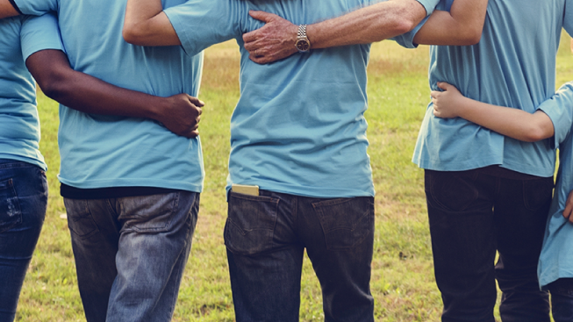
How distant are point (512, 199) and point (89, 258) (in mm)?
1416

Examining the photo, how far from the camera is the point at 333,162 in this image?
275 cm

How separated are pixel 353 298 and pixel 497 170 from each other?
0.64 metres

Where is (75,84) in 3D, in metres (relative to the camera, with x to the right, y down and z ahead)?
(-0.67, -0.24, 2.79)

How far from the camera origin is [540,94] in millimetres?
2865

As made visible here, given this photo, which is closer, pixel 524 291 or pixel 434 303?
pixel 524 291

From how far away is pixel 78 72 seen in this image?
9.22ft

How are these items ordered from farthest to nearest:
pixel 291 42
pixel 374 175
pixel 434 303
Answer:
pixel 374 175 → pixel 434 303 → pixel 291 42

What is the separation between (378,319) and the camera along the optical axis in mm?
4648

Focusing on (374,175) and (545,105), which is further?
(374,175)

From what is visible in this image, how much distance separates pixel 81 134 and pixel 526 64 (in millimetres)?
1489

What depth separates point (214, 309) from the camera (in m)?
4.93

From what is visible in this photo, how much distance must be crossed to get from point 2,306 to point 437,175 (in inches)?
59.4

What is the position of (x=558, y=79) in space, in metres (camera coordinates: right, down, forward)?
(3.89, -1.16, 12.03)

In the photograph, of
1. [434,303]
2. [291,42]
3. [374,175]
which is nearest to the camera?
[291,42]

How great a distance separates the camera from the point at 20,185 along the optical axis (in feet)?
9.77

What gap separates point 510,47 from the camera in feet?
9.22

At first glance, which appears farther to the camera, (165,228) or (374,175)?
(374,175)

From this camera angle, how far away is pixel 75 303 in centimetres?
509

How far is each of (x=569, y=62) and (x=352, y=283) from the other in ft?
38.3

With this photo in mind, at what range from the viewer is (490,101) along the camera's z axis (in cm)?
283

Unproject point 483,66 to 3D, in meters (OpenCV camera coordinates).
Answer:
(0.66, -0.32, 2.82)

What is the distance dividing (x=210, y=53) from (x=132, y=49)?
1391cm
